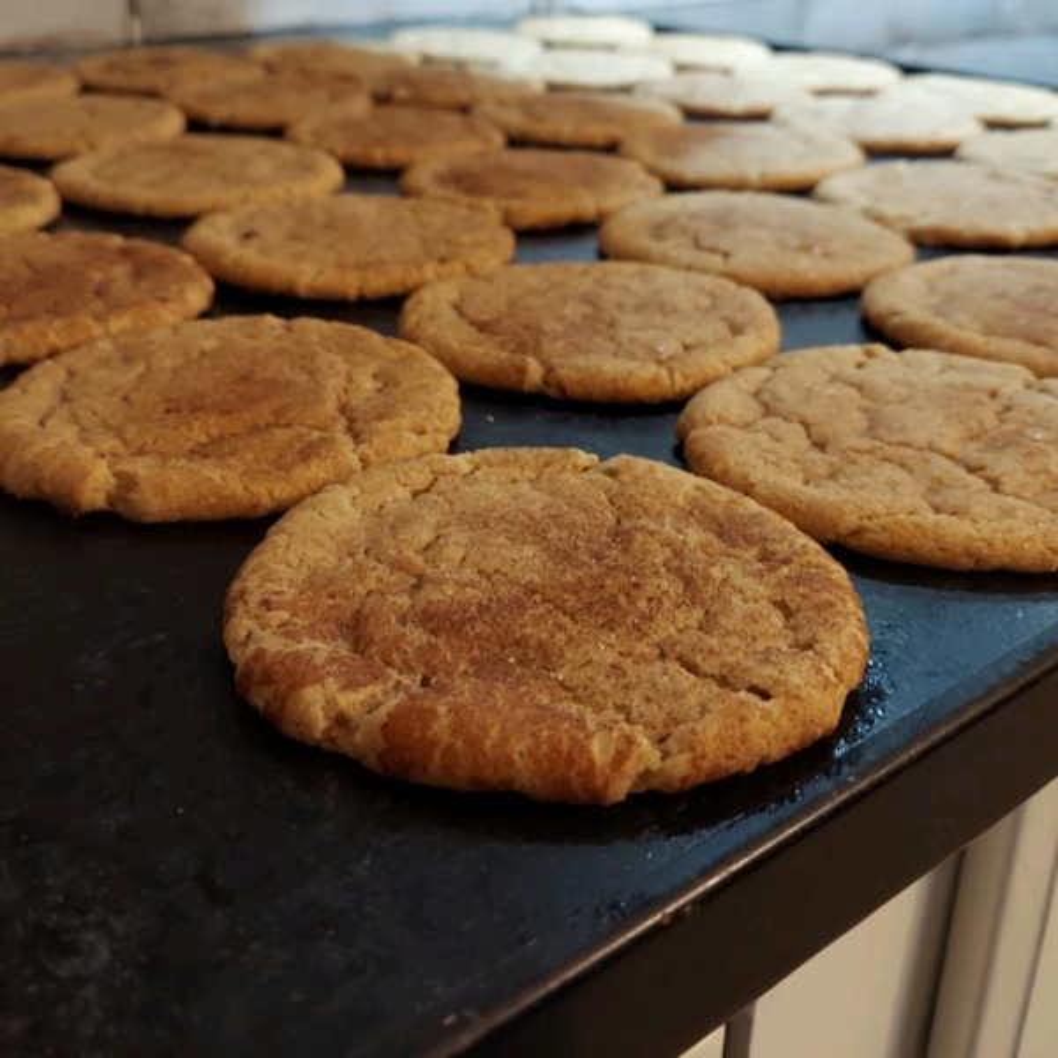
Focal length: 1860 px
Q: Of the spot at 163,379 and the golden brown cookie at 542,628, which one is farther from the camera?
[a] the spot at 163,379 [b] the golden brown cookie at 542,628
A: a
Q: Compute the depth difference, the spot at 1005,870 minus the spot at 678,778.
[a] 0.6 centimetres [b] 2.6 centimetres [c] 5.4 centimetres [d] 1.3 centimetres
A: c
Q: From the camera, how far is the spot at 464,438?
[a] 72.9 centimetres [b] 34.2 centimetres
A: b
